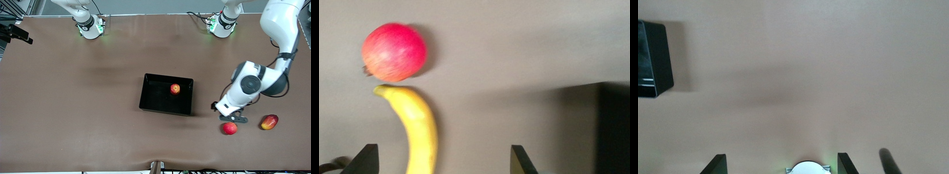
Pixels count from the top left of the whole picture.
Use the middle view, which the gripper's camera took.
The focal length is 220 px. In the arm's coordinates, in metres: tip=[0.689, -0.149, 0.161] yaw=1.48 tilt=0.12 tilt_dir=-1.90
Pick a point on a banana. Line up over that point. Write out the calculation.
Banana: pixel (417, 145)
Where the gripper would land: (464, 107)
Gap right in the picture ≈ -0.062 m
Gap up in the picture ≈ -0.046 m
Picture right, in the arm's axes = (cos(yaw), sin(yaw)) = (cos(1.48), sin(1.48)) = (0.091, 0.996)
Picture up, in the arm's axes = (-sin(yaw), cos(yaw)) = (-0.996, 0.091)
Move = gap right · picture right + gap up · picture up = -0.062 · (0.091, 0.996) + (-0.046) · (-0.996, 0.091) = (0.040, -0.066) m
New position = tip + move = (0.689, -0.149) + (0.040, -0.066) = (0.729, -0.215) m
Distance to move = √(0.040² + (-0.066)²) = 0.077 m
Lined up before moving (within 0.02 m)? 0.077 ≥ 0.02, so no
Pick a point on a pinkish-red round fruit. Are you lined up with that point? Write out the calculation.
Pinkish-red round fruit: pixel (395, 51)
Where the gripper would land: (464, 107)
Gap right in the picture ≈ -0.074 m
Gap up in the picture ≈ 0.082 m
Picture right, in the arm's axes = (cos(yaw), sin(yaw)) = (cos(1.48), sin(1.48)) = (0.091, 0.996)
Picture up, in the arm's axes = (-sin(yaw), cos(yaw)) = (-0.996, 0.091)
Move = gap right · picture right + gap up · picture up = -0.074 · (0.091, 0.996) + 0.082 · (-0.996, 0.091) = (-0.088, -0.066) m
New position = tip + move = (0.689, -0.149) + (-0.088, -0.066) = (0.601, -0.215) m
Distance to move = √((-0.088)² + (-0.066)²) = 0.110 m
Lined up (within 0.02 m)? 0.110 ≥ 0.02, so no
